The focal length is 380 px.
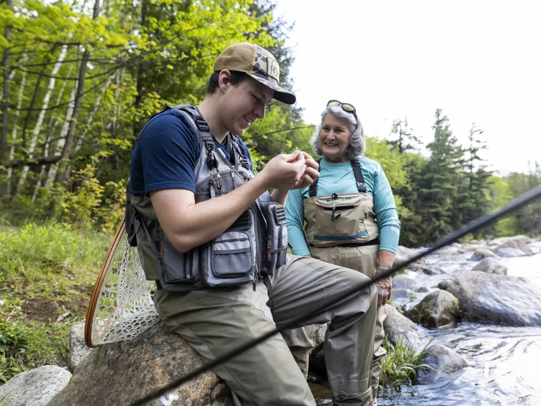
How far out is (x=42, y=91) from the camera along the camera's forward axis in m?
15.3

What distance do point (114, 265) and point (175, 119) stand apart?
0.80m

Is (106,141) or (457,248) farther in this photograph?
(457,248)

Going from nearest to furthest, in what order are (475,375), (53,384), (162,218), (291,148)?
(162,218), (53,384), (475,375), (291,148)

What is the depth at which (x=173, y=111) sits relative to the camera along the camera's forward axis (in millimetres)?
1732

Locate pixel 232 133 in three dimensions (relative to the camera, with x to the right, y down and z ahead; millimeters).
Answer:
(-203, -372, 2046)

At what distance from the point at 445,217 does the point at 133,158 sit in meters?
2.83

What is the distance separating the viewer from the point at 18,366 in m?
3.14

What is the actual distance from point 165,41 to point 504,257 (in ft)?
37.2

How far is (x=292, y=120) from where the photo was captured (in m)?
14.3

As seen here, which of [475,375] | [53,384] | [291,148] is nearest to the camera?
[53,384]

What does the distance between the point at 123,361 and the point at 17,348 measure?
204 centimetres

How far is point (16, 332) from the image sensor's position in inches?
132

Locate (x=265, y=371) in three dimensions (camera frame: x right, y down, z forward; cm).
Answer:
(-2, 63, 143)

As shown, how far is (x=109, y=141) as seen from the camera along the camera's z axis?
9.34 m

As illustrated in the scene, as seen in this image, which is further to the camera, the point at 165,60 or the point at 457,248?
the point at 457,248

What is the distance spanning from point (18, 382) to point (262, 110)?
246 centimetres

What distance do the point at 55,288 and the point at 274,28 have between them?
738 inches

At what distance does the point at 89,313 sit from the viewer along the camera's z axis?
1734mm

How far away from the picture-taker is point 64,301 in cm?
417

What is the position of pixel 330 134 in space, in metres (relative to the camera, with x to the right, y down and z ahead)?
(0.49, -0.56, 3.05)

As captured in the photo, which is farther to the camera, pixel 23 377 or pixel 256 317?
pixel 23 377

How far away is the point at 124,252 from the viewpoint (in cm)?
196
